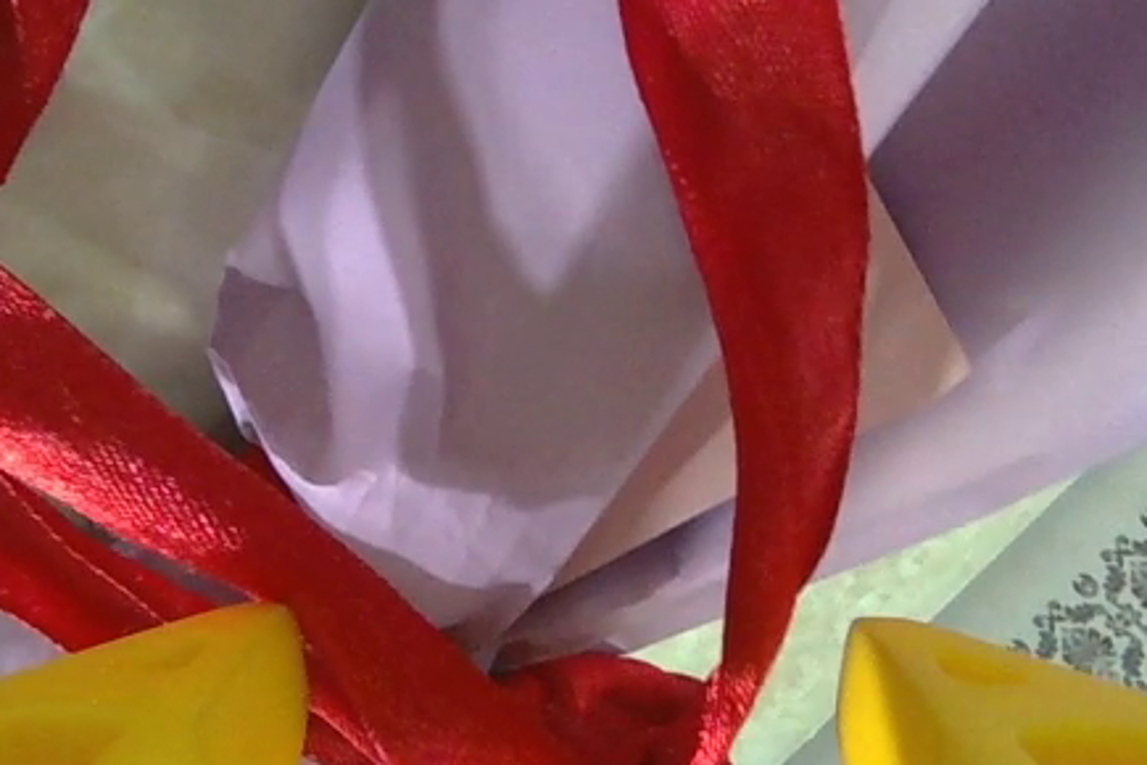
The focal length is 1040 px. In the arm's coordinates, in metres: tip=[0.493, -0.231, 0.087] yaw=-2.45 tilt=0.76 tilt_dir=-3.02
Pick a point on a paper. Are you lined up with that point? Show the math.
Paper: pixel (536, 249)
Where the gripper would land if it went straight down: (442, 494)
Error right in the picture ~ 0.016 m
Error up in the picture ~ 0.021 m
Picture right, in the arm's axes = (cos(yaw), sin(yaw)) = (cos(-2.45), sin(-2.45)) = (-0.770, -0.638)
Picture up, in the arm's axes = (-sin(yaw), cos(yaw)) = (0.638, -0.770)
Move = error right * picture right + error up * picture up = 0.016 * (-0.770, -0.638) + 0.021 * (0.638, -0.770) = (0.001, -0.026) m
Goal = tip + move = (0.493, -0.231) + (0.001, -0.026) = (0.494, -0.257) m
Distance to move = sqrt(0.001**2 + (-0.026)**2) = 0.026 m
Lined up (within 0.02 m)? 0.026 >= 0.02, so no
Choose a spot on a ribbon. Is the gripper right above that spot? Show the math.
Ribbon: pixel (744, 170)
Where the gripper would land if it went straight down: (442, 494)
Error right in the picture ~ 0.025 m
Error up in the picture ~ 0.039 m
Picture right, in the arm's axes = (cos(yaw), sin(yaw)) = (cos(-2.45), sin(-2.45)) = (-0.770, -0.638)
Picture up, in the arm's axes = (-sin(yaw), cos(yaw)) = (0.638, -0.770)
Move = error right * picture right + error up * picture up = 0.025 * (-0.770, -0.638) + 0.039 * (0.638, -0.770) = (0.006, -0.046) m
Goal = tip + move = (0.493, -0.231) + (0.006, -0.046) = (0.499, -0.277) m
Distance to move = sqrt(0.006**2 + (-0.046)**2) = 0.046 m
Lined up (within 0.02 m)? 0.046 >= 0.02, so no
